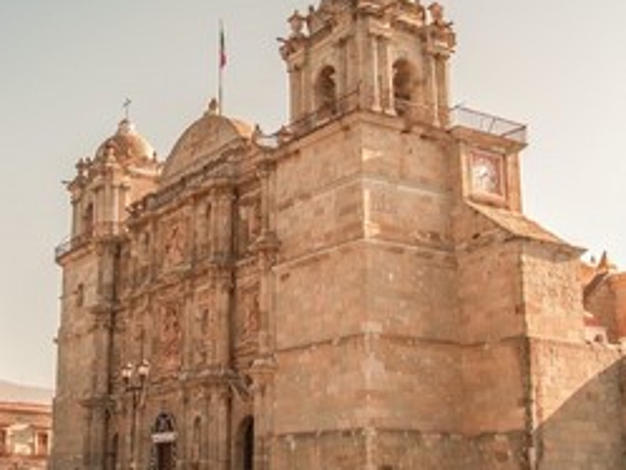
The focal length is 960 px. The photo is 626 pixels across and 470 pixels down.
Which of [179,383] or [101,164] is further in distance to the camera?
[101,164]

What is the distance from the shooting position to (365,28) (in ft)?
94.6

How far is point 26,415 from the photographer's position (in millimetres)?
61170

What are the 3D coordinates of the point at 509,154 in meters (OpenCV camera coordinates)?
(5.83, -2.46, 30.71)

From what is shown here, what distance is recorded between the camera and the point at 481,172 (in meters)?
30.1

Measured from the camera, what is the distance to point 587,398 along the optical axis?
91.5ft

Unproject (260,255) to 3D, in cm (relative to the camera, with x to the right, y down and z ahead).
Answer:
(-170, 63, 3035)

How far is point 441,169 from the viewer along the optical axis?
29451 mm

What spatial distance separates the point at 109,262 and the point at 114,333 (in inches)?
121

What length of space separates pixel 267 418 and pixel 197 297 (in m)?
6.57

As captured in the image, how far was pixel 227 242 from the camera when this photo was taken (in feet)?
109

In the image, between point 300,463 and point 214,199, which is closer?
point 300,463

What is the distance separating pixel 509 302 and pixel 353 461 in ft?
19.9

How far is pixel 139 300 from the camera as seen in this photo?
37.1 m

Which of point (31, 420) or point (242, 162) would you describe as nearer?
point (242, 162)

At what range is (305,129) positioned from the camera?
29902 millimetres

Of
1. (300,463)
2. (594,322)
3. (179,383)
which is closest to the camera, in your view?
(300,463)

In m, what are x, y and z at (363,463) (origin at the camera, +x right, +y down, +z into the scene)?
(1.23, 5.95, 25.57)

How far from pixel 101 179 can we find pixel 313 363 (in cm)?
1737

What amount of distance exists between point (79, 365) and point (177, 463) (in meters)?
10.0

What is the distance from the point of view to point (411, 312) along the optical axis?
27579 mm

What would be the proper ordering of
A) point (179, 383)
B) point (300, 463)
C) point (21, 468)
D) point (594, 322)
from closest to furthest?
1. point (300, 463)
2. point (179, 383)
3. point (594, 322)
4. point (21, 468)

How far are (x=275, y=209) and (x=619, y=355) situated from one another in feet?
35.2
